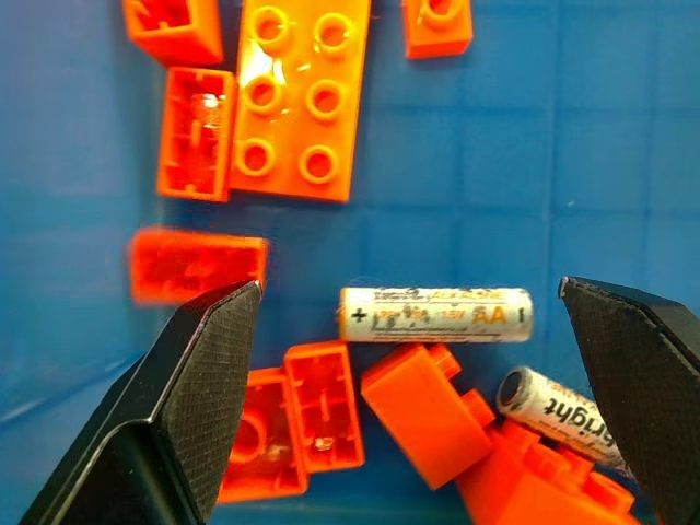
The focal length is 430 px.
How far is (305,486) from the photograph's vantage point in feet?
0.37

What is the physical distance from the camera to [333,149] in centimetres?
11.4

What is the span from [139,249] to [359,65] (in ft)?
0.24

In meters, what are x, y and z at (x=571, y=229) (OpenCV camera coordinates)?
(0.065, -0.010, 0.124)

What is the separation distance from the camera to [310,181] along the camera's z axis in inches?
4.40

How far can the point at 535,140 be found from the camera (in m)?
0.12

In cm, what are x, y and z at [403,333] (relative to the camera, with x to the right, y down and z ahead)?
(1.5, 1.9, 11.5)

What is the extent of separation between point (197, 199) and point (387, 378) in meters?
0.07

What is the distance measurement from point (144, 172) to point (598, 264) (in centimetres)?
13.2

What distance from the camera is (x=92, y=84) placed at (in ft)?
0.38

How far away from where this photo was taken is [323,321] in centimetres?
12.4

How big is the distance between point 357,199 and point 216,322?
0.199ft

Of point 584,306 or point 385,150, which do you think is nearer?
point 584,306

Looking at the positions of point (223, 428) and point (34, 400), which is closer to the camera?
point (223, 428)

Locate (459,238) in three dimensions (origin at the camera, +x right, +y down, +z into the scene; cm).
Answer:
(3.3, -0.7, 12.4)

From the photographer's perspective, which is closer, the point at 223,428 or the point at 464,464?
the point at 223,428

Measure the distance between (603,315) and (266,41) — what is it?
0.328 feet

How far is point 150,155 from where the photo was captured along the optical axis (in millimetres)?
119

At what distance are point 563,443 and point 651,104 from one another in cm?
9.9

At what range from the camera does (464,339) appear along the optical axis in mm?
116

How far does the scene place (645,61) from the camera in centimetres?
12.2
